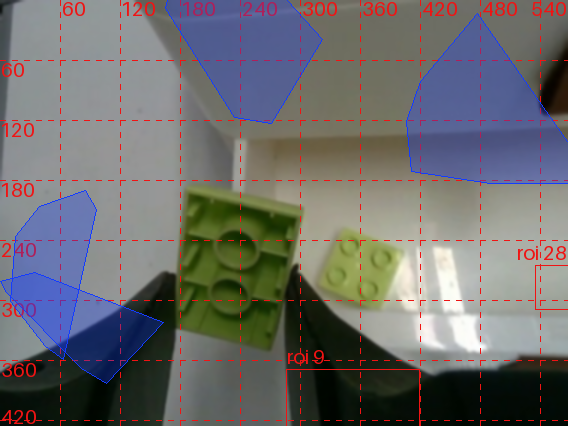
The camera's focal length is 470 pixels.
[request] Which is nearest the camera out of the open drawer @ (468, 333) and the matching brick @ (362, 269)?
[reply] the open drawer
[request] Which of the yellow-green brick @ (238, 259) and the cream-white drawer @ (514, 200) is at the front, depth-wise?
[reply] the yellow-green brick
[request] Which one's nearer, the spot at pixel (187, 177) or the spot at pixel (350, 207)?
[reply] the spot at pixel (350, 207)
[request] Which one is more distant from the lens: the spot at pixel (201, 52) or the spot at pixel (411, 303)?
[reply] the spot at pixel (411, 303)
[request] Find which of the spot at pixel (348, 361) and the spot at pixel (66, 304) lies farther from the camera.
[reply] the spot at pixel (66, 304)
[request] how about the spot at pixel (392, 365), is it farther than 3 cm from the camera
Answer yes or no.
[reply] yes
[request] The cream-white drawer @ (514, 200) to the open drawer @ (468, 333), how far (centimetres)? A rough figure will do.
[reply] 10 cm
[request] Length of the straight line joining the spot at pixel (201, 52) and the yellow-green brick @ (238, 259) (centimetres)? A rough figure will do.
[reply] 7 cm
